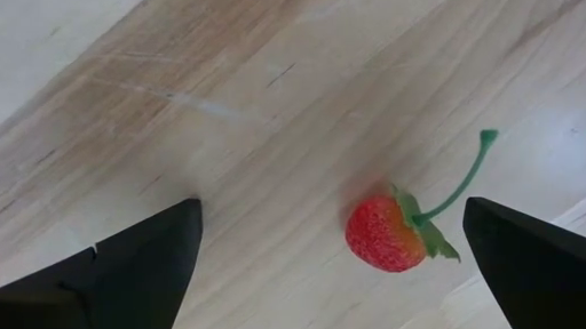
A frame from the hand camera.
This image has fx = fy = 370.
> Does point 436,49 lie farther from the camera than point 373,301? Return JSON.
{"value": false}
> Along the viewing direction, how far away is the green stem near 464,185 (m)? A rough figure will do. Return JSON.
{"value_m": 0.12}
> Estimate depth: point 367,154. In m, please. A rough figure will do. Return JSON.
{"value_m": 0.11}
> What's the distance to point 371,130 from the camera position (m)? A rough figure will do. Return JSON.
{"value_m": 0.11}
> Any idea how far point 149,163 is from the green stem near 464,185 (m)? A rough figure will do. Return JSON.
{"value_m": 0.10}
> For this image, determine the depth of point 34,135. In m, please. A rough figure will do. Return JSON.
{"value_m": 0.09}
